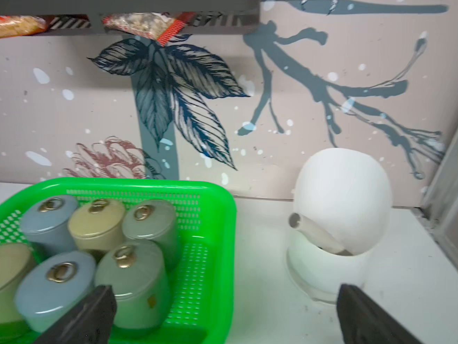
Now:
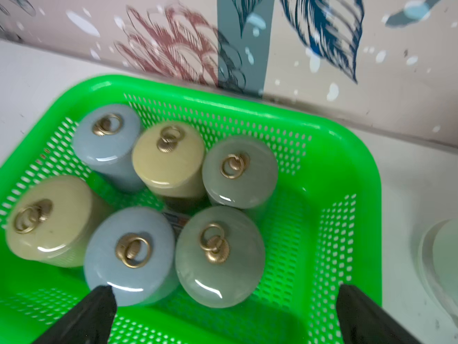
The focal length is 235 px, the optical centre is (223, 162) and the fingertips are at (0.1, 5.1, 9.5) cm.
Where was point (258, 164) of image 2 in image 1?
[160, 210]
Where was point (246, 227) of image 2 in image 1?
[149, 245]
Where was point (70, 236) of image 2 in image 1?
[6, 279]
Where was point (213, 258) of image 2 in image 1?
[123, 265]
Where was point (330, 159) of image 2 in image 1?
[212, 206]
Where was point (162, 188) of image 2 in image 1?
[89, 239]
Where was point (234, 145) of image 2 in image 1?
[145, 203]
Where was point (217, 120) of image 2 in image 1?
[137, 196]
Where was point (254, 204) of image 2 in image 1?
[157, 235]
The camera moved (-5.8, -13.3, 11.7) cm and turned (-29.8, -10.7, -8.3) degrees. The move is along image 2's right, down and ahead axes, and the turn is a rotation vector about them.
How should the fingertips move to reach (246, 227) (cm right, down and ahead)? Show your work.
Match in image 1: (149, 245)
Lens distortion: small
Without the rotation = (149, 245) rotated by (29.8, 10.7, 8.3) degrees = (196, 111)
Disparity in y = 111 - 227 = -116 px
Pixels from centre = 111 - 162 = -51 px
Depth = (focal length * move down - pixels from centre * move ahead) / disparity = (235 * (-13.3) - (-51) * 11.7) / (-116) = (-3125.5 - (-596.7)) / (-116) = -2528.8 / (-116) = 21.8 cm
Right of the camera ≈ 2.1 cm
Down from the camera ≈ 5.6 cm
From the fingertips = (right, down, depth) - fingertips = (2.1, 5.6, 21.8) - (0.1, 5.1, 9.5) = (2.0, 0.5, 12.3) cm
If I closed now, would that point be between the fingertips? no
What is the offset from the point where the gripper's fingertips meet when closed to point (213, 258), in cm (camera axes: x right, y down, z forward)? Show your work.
Match in image 1: (123, 265)
Lens distortion: small
Without the rotation = (123, 265) rotated by (29.8, 10.7, 8.3) degrees = (173, 124)
Disparity in y = 124 - 258 = -134 px
Pixels from centre = 124 - 162 = -38 px
Depth = (focal length * move down - pixels from centre * move ahead) / disparity = (235 * (-13.3) - (-38) * 11.7) / (-134) = (-3125.5 - (-444.6)) / (-134) = -2680.9 / (-134) = 20.0 cm
Right of the camera ≈ -0.8 cm
Down from the camera ≈ 7.6 cm
From the fingertips = (right, down, depth) - fingertips = (-0.8, 7.6, 20.0) - (0.1, 5.1, 9.5) = (-0.9, 2.5, 10.5) cm
If I closed now, would that point be between the fingertips? no
